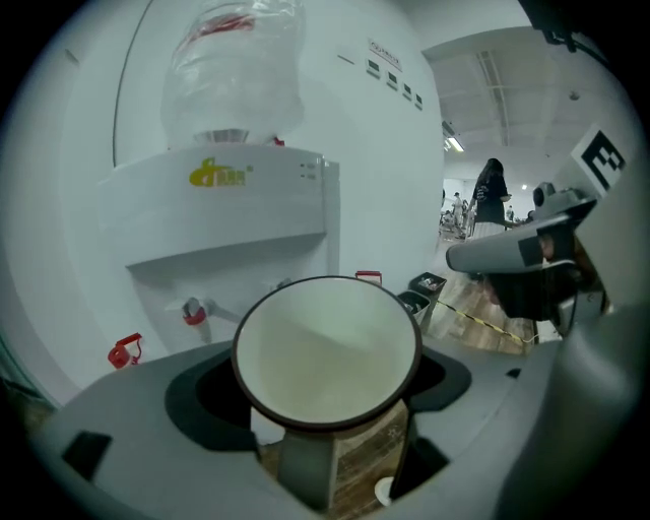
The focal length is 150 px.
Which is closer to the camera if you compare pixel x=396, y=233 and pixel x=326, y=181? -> pixel x=326, y=181
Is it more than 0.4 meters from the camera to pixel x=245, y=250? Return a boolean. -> false
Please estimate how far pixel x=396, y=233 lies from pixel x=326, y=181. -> 0.66 meters
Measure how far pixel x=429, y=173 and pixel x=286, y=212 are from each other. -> 1.05 meters
